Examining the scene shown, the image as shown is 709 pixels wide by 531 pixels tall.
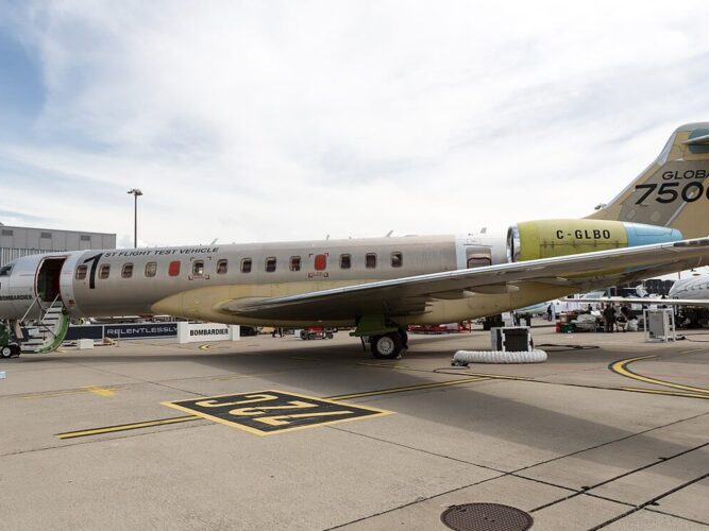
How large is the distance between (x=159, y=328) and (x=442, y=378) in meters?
25.5

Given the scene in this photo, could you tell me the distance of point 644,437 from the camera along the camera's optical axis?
567 cm

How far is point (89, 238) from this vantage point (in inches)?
2607

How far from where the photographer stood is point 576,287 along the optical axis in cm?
1422

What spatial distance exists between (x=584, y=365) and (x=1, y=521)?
12026 mm

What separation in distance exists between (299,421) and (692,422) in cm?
500

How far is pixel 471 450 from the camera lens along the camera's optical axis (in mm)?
5249

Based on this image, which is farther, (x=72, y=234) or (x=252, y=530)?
(x=72, y=234)

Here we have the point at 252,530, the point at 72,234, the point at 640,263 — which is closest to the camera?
the point at 252,530

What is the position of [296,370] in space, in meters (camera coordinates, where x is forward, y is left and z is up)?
(12.46, 1.43, -2.57)

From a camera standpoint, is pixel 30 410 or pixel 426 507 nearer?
pixel 426 507

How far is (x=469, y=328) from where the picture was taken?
32.8m

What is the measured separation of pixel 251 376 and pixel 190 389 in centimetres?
182

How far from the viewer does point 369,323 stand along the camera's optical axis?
13.9 m

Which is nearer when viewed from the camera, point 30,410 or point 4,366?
point 30,410

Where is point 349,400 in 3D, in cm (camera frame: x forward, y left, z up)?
(821, 8, -220)

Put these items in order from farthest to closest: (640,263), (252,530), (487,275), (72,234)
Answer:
(72,234) > (487,275) > (640,263) > (252,530)

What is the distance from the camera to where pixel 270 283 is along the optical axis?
15602mm

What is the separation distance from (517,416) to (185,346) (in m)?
19.4

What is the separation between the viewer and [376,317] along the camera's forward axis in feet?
45.6

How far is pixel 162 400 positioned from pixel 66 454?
317cm

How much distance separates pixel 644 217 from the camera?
1413cm

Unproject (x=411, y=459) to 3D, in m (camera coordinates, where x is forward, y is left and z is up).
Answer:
(4.99, -0.57, -1.92)
